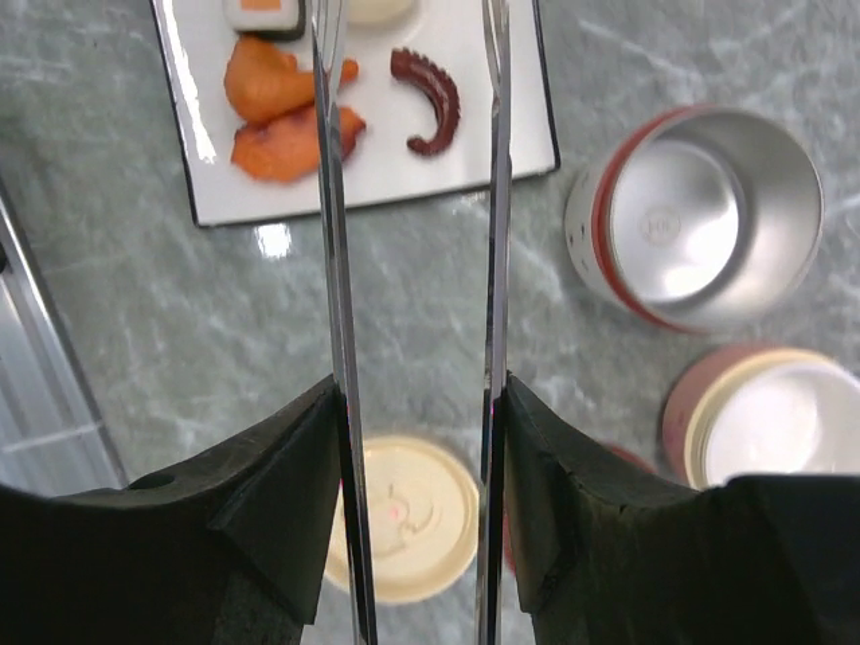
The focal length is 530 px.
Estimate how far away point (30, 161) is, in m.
0.319
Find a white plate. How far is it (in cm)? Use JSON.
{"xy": [444, 30], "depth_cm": 30.2}
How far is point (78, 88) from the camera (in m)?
0.313
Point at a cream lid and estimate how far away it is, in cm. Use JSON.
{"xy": [422, 493], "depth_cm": 35.4}
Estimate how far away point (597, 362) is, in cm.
35.1
